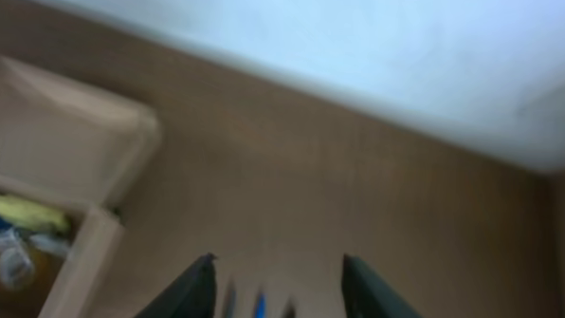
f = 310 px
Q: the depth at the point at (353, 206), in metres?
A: 0.510 metres
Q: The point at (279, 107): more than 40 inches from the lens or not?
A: no
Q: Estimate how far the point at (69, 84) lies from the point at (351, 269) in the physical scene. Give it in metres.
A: 0.441 metres
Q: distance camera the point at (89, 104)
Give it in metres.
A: 0.399 metres
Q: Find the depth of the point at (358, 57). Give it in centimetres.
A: 45.1 centimetres
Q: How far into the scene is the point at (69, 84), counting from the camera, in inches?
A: 15.3 inches
